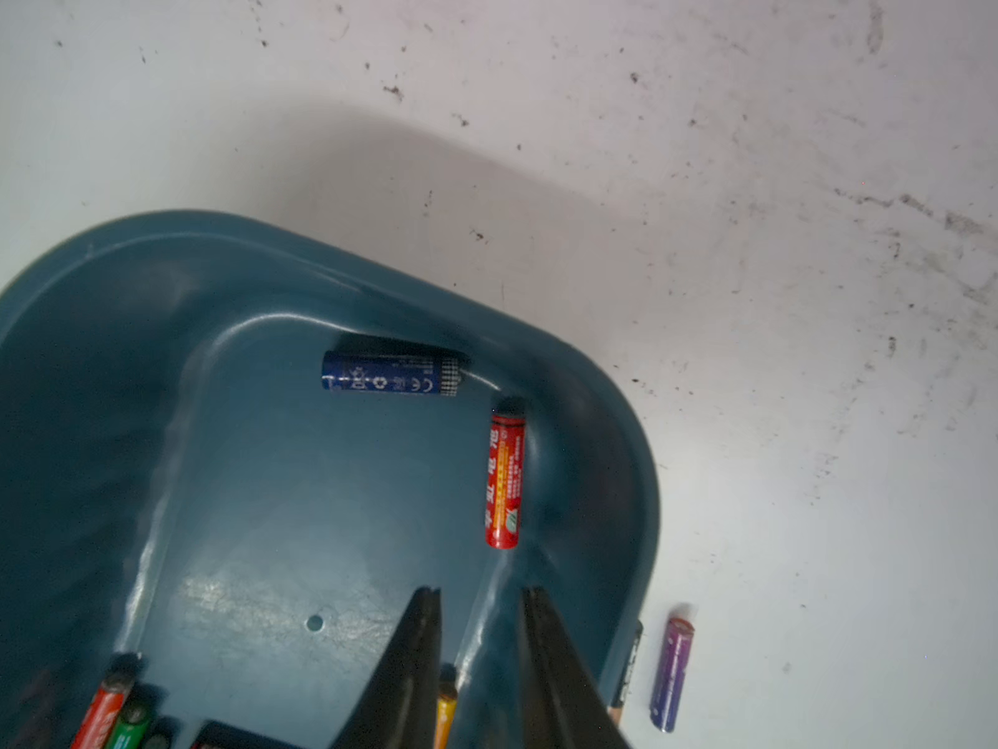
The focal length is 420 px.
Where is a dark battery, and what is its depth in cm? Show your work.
Location: (363, 372)
Edges: (321, 370), (460, 376)
Span in the image = sqrt((460 - 321)^2 + (376 - 370)^2) = 139 px
Real span: about 5.0 cm
Depth = focal length * real span / span in the image = 420 * 5.0 / 139 = 15.1 cm
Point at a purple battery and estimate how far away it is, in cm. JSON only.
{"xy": [678, 633], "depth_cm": 18.2}
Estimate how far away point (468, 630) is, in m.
0.17
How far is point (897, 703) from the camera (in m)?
0.21
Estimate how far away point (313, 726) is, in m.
0.17
